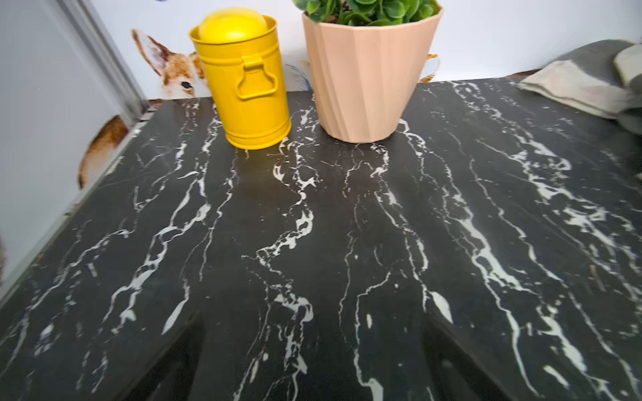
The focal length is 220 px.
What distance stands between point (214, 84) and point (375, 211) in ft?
0.69

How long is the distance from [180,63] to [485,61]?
1.680 feet

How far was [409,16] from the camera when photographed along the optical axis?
0.692 ft

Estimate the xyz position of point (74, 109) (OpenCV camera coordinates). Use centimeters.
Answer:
(-33.5, -11.4, 31.3)

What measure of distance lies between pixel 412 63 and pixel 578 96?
0.948 ft

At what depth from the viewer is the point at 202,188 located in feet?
0.81

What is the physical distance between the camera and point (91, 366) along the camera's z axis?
14.9cm

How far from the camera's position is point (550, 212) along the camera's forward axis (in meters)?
0.21

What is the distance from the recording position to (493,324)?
0.15m

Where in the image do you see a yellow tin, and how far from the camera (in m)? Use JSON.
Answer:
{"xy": [243, 79], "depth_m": 0.233}

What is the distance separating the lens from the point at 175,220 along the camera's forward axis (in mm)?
221

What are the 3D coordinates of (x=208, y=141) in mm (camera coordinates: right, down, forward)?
(-142, -68, 301)

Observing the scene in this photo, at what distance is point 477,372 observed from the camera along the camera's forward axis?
6.5 cm

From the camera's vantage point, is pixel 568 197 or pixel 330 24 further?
pixel 568 197

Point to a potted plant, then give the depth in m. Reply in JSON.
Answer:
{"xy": [368, 69], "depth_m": 0.208}

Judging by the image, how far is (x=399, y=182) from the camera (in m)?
0.24

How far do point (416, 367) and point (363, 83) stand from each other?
0.22m

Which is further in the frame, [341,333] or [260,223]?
[260,223]
